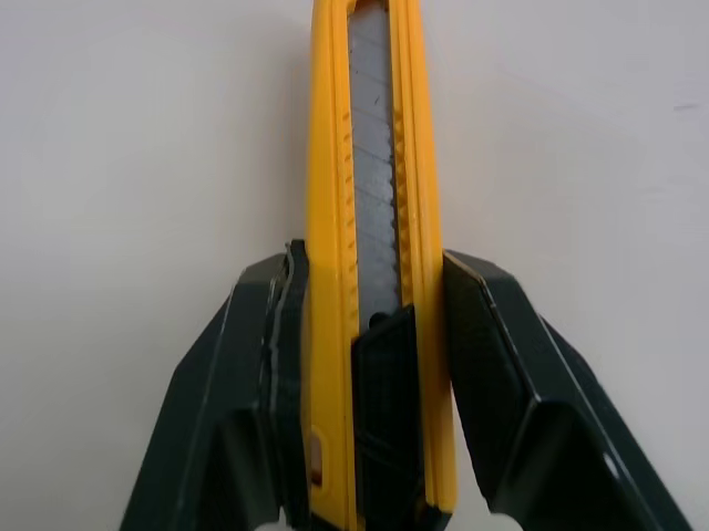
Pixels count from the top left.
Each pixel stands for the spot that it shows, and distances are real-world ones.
From pixel [394, 197] to pixel [331, 464] it is 2 inches.
Between pixel [346, 63] and pixel [222, 316], the nearer to the camera turns out to be pixel [222, 316].
From where the picture was taken, pixel [394, 197] is about 4 inches away.
The photo places pixel [331, 464] at a depth of 3 inches.
The segment joining pixel [346, 63] and pixel [422, 276] has a length of 2 inches.
The distance between the lens and pixel [429, 136] is 4 inches.
The range from the camera to pixel [366, 367] is 3 inches.
